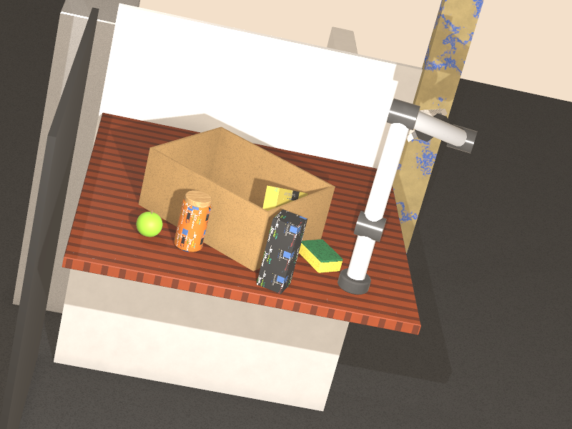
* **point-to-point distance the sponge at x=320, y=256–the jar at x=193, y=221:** 0.4 m
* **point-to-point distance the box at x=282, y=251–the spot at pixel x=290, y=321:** 1.2 m
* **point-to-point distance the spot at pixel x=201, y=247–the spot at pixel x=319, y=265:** 0.3 m
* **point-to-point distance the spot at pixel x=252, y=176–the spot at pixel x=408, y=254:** 2.2 m
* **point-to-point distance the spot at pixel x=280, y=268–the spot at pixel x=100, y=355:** 1.3 m
